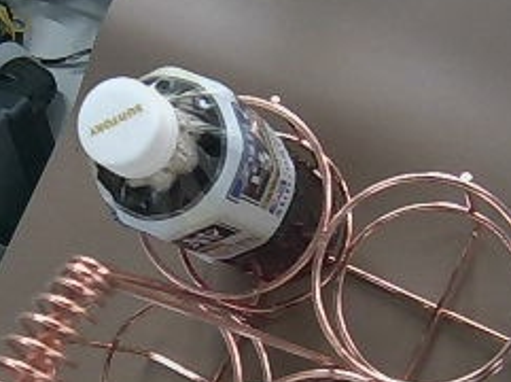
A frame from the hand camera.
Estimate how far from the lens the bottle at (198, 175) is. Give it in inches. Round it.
The camera is 14 in from the bottle at (198, 175).
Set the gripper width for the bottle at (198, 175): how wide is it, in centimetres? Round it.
Approximately 6 cm.
